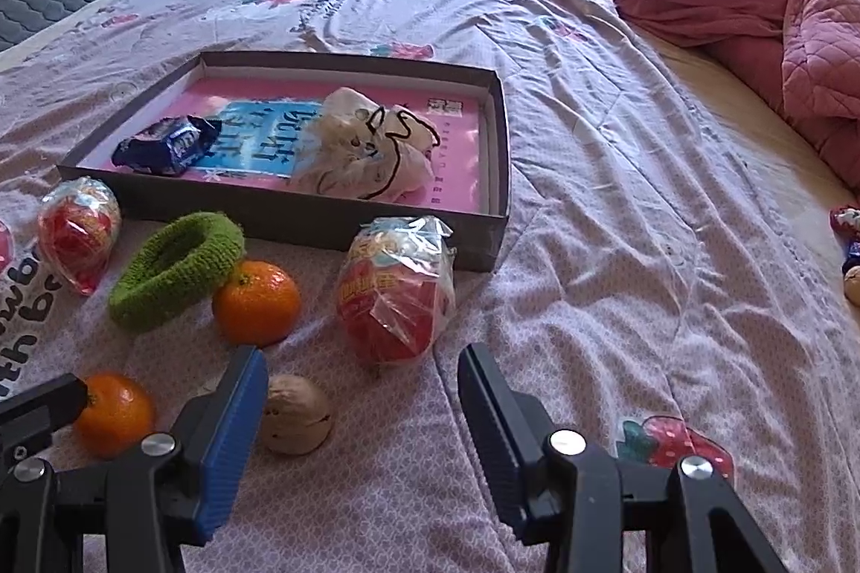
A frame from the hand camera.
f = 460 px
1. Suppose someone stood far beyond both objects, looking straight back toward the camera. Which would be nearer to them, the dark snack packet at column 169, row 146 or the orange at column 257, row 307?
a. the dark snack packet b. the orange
a.
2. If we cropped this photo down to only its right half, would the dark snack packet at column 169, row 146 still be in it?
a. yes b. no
b.
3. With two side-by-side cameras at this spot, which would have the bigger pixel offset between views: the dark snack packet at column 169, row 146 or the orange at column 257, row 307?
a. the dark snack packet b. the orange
b.
